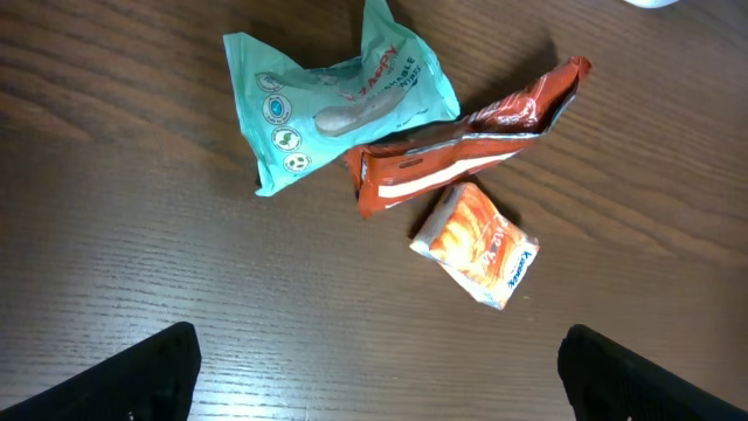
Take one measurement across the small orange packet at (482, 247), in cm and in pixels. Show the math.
Physical size ≈ 7.3 cm
Edge pixels: (434, 209), (522, 279)
Size in the image = √((522 - 434)² + (279 - 209)²) = 112 px
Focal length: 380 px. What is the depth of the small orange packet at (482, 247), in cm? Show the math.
Distance from the camera = focal length × physical size / size in the image = 380 × 7.3 / 112 = 24.8 cm
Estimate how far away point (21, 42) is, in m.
0.174
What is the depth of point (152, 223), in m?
0.200
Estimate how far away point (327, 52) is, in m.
0.220
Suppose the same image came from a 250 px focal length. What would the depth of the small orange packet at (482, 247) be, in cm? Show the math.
Distance from the camera = focal length × physical size / size in the image = 250 × 7.3 / 112 = 16.3 cm
